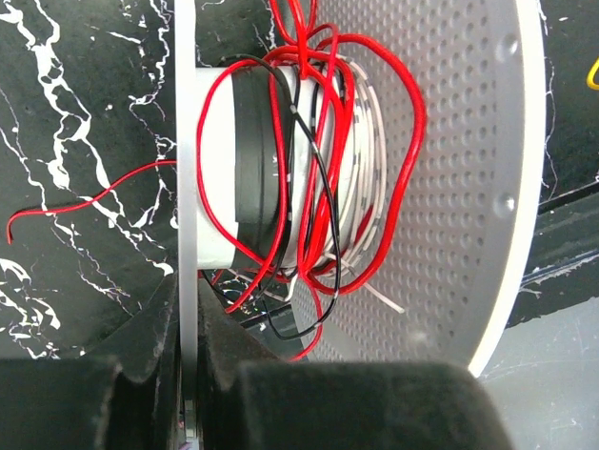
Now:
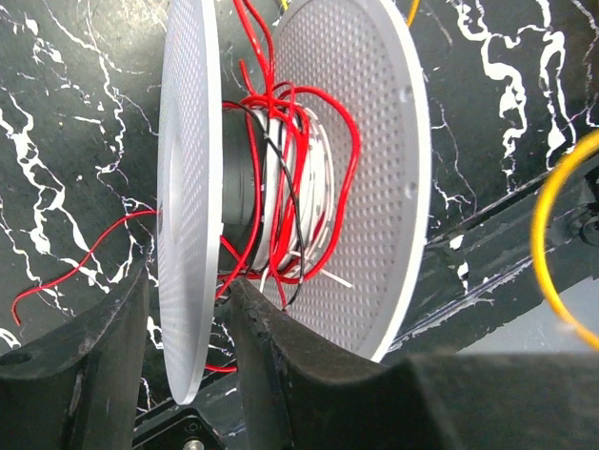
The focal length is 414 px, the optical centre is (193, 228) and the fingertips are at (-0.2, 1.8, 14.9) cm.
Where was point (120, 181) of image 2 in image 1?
[156, 116]
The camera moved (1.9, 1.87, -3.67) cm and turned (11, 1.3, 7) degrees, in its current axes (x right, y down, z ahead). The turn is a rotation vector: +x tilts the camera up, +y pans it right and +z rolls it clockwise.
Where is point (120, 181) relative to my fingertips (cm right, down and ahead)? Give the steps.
In image 1: (156, 116)
Lens distortion: small
Corrected for the turn = (156, 116) rotated by (-11, -1.3, -7) degrees = (140, 203)
Disparity in y = 203 - 181 = 22 px
Pixels from centre = 203 - 228 = -25 px
Depth = (focal length * move down - pixels from centre * move ahead) / disparity = (414 * 1.87 - (-25) * (-3.67)) / 22 = (774.18 - 91.75) / 22 = 682.43 / 22 = 31.0 cm
Right of the camera = (x - centre x) * depth / focal length = (120 - 193) * 31.0 / 414 = -5.5 cm
Down from the camera = (y - centre y) * depth / focal length = (181 - 228) * 31.0 / 414 = -3.5 cm
From the fingertips = (right, down, depth) - fingertips = (-5.5, -3.5, 31.0) - (-0.2, 1.8, 14.9) = (-5.3, -5.3, 16.1) cm
Between the fingers? no
